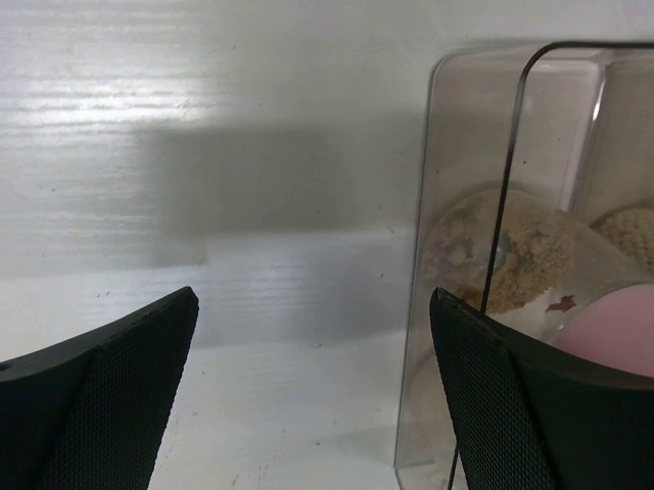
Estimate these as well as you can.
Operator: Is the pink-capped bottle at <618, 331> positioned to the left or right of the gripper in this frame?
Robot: right
